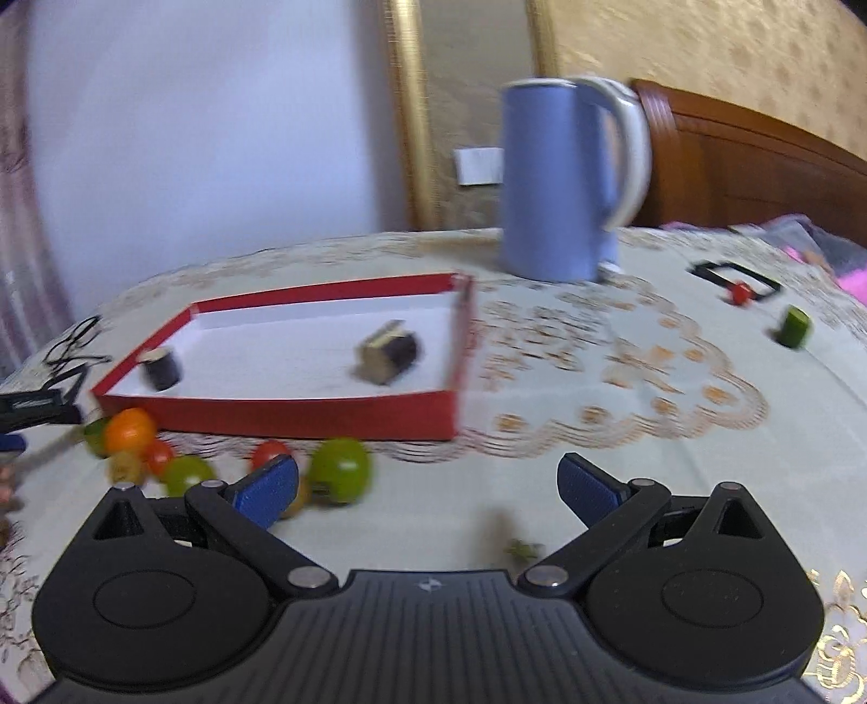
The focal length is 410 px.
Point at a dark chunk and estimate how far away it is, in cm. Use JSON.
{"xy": [389, 352], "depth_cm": 27.1}
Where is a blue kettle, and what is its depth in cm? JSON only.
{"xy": [564, 179], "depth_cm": 37.5}
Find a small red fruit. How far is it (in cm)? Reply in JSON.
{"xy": [740, 293], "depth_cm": 32.8}
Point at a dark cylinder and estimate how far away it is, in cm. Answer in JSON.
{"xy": [161, 370], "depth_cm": 30.4}
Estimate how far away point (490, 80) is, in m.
0.78
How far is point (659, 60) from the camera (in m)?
0.77
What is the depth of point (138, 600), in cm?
4.1
